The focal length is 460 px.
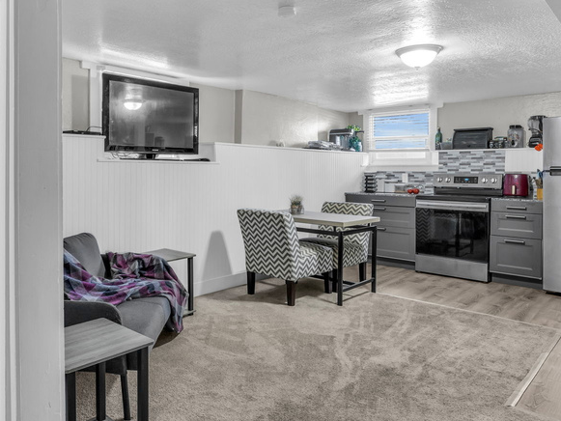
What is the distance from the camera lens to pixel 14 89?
4.41 ft

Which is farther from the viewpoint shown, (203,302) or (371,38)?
(203,302)

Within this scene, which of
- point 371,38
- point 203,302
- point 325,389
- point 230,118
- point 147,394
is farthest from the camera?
point 230,118

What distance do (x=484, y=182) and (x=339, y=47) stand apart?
3.16m

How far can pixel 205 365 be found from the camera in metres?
2.92

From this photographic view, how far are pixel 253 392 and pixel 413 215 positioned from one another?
4023 mm

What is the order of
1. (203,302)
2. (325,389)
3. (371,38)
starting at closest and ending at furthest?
(325,389) < (371,38) < (203,302)

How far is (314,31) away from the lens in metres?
3.17

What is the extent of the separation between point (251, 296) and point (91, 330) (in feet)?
8.83

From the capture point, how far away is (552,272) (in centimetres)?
522

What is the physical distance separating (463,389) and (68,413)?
2192 mm

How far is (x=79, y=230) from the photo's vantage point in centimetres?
342

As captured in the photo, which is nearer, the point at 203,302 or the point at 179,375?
the point at 179,375

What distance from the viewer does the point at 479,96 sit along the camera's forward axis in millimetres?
5993

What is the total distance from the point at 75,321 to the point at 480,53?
359 cm

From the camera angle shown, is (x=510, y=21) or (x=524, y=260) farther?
(x=524, y=260)

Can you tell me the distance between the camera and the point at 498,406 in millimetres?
2732

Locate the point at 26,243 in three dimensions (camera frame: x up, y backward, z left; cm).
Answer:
(-11, -143, 85)

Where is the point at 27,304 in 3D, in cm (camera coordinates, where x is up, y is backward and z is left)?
(-32, -145, 85)

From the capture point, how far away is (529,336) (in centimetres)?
391

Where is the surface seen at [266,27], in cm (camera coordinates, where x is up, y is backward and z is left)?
(125, -305, 11)

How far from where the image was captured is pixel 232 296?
4553mm

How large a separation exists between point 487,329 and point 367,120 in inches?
154
